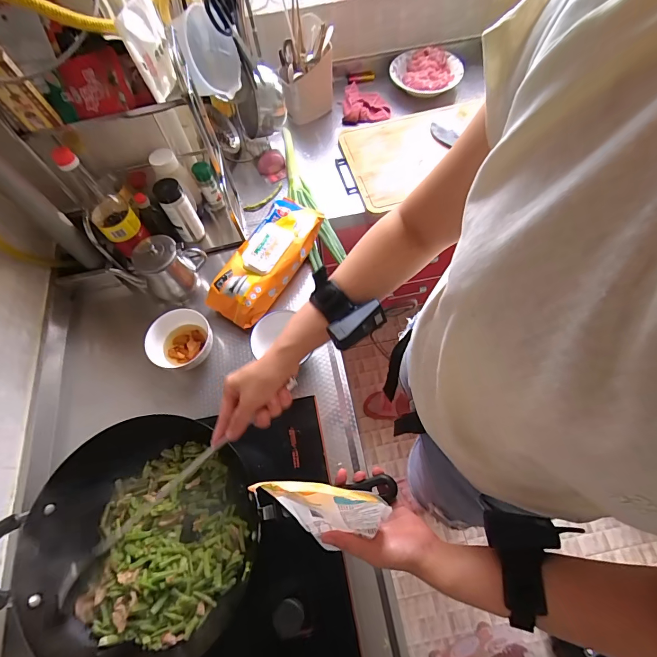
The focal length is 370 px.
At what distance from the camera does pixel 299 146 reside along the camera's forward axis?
3.399 ft

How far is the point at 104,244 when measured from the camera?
83.7cm

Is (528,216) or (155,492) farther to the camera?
(155,492)

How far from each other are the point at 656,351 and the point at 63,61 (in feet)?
2.645

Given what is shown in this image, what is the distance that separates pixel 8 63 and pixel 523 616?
933 mm

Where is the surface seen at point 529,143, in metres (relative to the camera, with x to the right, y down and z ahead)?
(0.127, -0.117, 0.232)

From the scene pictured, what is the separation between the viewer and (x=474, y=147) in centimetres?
32.7

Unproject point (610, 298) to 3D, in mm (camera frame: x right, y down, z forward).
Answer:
(153, -16, 200)

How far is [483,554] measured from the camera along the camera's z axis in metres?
0.401

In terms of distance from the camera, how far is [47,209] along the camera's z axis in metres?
0.697

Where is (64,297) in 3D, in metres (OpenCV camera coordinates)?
(-0.623, -0.074, 0.869)

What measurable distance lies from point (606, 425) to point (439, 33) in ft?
4.296

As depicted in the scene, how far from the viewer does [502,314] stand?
255 mm

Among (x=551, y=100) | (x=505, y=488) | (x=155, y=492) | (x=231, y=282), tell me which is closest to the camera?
(x=551, y=100)

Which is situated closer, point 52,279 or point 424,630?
point 52,279

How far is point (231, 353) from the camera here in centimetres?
76.5

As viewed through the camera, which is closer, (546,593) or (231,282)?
(546,593)

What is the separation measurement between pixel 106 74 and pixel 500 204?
2.234ft

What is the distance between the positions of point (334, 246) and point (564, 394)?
0.682m

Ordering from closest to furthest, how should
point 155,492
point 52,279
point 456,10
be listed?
point 155,492, point 52,279, point 456,10

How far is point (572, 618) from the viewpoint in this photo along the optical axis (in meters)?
0.333

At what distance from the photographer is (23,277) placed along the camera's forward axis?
2.499 ft

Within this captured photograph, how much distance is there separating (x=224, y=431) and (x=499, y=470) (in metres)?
0.333
